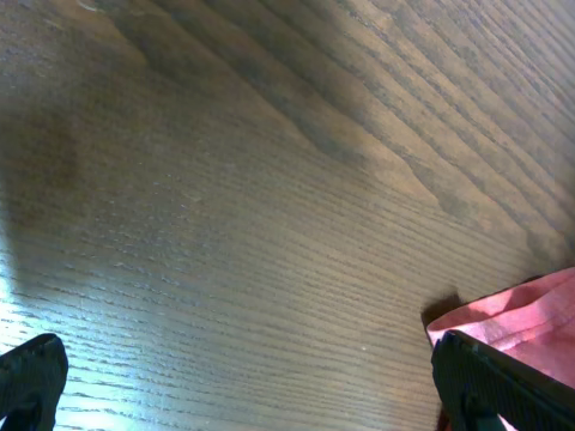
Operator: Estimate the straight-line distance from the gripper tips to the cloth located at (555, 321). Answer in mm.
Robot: 261 millimeters
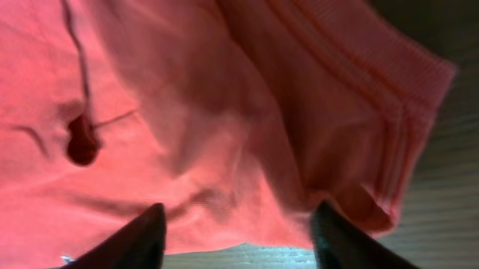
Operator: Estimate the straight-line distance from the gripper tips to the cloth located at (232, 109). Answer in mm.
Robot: 45 millimeters
